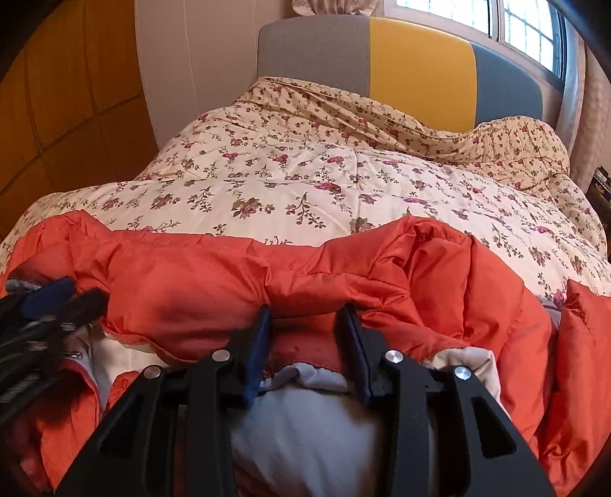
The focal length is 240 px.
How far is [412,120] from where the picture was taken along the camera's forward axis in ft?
1.77

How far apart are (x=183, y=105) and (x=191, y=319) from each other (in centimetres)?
147.2

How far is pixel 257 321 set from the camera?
0.320ft

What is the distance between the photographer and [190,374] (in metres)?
0.07

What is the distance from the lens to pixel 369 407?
0.207ft

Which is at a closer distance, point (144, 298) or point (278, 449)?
point (278, 449)

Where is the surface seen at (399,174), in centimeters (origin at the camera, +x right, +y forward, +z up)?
(14.8, 33.1, 12.7)

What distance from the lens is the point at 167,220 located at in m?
0.19

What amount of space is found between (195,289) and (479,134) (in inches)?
32.80

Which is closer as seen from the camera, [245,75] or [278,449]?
[278,449]

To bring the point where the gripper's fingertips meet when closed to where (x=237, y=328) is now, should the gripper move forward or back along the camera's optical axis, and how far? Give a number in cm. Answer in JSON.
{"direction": "back", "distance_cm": 2.5}

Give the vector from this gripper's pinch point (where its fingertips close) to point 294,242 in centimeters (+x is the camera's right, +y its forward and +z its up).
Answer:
(-0.8, 4.0, 4.6)

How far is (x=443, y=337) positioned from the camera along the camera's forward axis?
9.3cm

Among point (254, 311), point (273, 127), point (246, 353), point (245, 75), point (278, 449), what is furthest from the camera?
point (245, 75)

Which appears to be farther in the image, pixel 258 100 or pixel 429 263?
pixel 258 100

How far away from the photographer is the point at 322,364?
0.09 m

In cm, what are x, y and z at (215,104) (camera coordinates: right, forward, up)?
(-48.8, 102.5, 82.6)

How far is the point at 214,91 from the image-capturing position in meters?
0.96

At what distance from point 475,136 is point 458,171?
30.9 cm

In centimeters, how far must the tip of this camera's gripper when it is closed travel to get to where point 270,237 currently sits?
7.1

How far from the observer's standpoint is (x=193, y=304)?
0.10 meters

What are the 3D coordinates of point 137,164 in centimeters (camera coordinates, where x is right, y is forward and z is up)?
(-107.7, 113.8, 58.6)

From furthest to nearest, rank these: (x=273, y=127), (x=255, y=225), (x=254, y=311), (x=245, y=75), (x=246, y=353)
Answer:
(x=245, y=75) → (x=273, y=127) → (x=255, y=225) → (x=254, y=311) → (x=246, y=353)

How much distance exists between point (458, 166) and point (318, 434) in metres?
0.80

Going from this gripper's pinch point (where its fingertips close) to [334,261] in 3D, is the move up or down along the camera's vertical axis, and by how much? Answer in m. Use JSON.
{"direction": "up", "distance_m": 0.034}

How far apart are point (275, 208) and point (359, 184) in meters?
0.18

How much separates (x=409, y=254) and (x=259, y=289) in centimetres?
7.9
